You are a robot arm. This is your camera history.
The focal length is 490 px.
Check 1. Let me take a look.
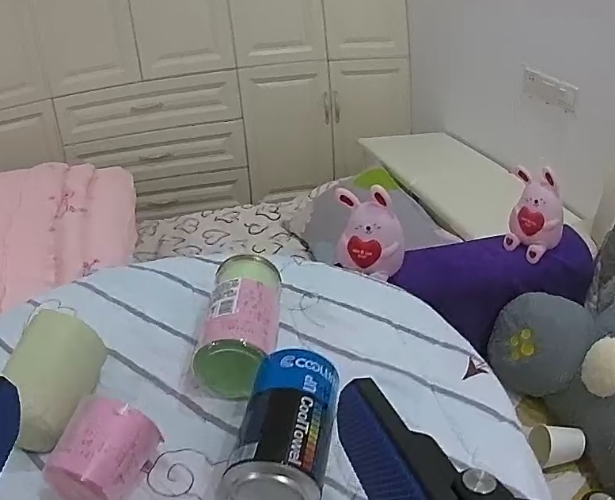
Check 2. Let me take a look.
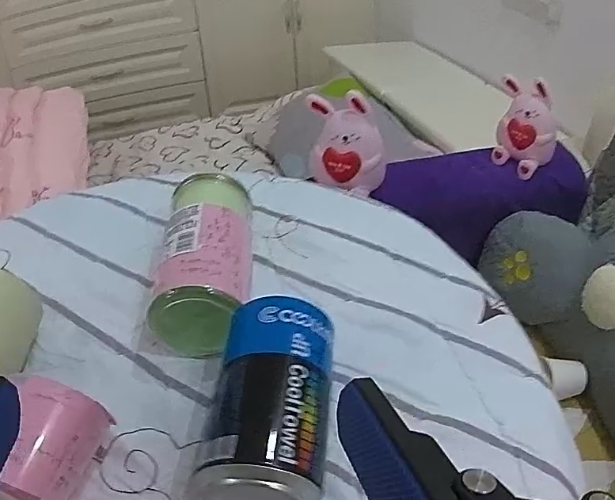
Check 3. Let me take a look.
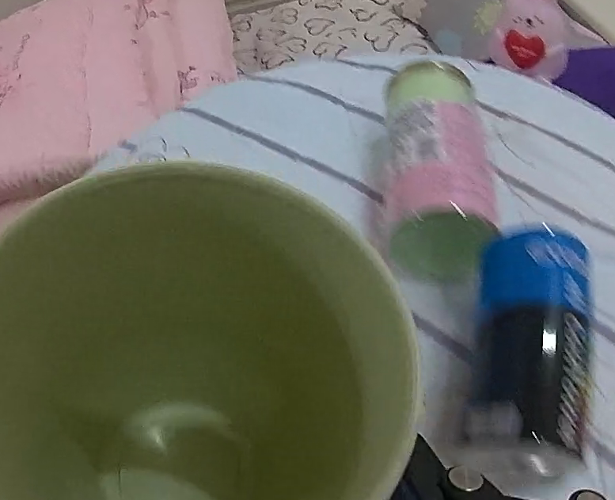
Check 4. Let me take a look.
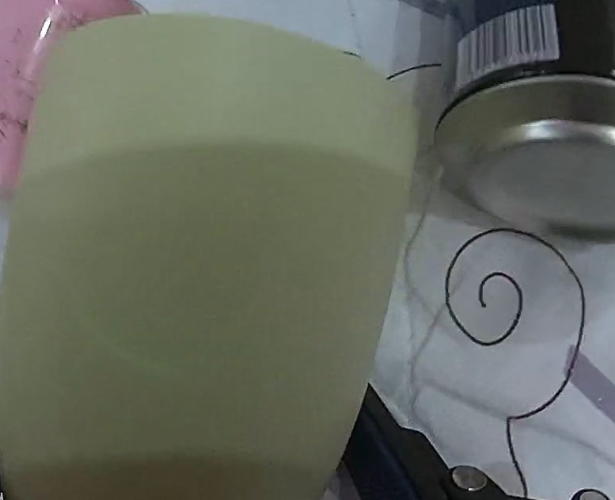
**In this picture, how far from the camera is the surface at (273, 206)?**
2.6 in.

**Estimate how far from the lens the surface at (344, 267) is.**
2.9 in.

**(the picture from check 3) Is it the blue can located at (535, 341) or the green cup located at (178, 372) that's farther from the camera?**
The blue can.

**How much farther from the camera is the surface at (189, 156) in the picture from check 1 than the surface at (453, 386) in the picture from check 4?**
76.5 in.

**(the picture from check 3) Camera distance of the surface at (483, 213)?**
9.5 in.

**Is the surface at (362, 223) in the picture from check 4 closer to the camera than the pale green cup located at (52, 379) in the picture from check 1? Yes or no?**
Yes.

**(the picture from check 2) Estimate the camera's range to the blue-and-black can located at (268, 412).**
8.7 in.

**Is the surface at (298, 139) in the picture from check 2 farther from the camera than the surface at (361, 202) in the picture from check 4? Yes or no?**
Yes.

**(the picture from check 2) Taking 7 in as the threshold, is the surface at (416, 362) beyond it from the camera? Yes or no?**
Yes.

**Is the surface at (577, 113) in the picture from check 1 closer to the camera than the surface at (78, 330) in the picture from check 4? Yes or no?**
No.

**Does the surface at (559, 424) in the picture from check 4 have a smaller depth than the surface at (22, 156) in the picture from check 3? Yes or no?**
Yes.

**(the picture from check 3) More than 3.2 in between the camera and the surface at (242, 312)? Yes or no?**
Yes.

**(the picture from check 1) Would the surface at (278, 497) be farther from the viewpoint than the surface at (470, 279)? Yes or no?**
No.

